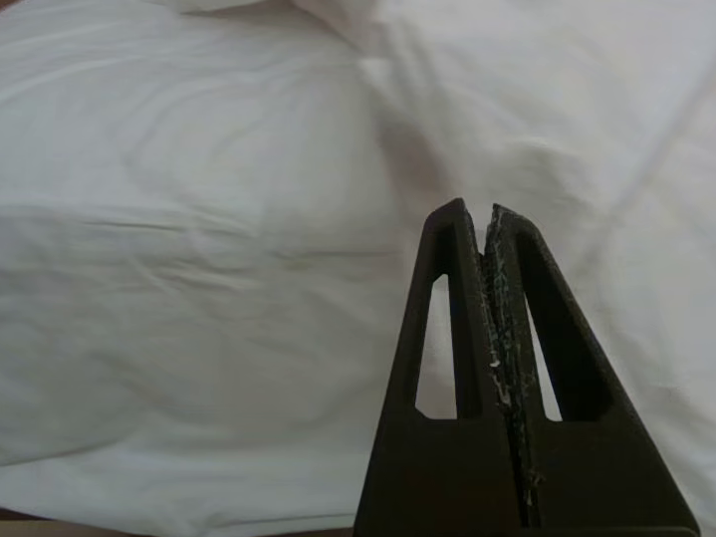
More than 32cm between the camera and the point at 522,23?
no
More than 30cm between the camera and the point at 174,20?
yes
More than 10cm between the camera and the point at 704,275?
yes
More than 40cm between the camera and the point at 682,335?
no
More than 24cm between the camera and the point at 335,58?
yes
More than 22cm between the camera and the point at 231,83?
yes
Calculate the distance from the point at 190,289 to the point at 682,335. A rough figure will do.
30cm
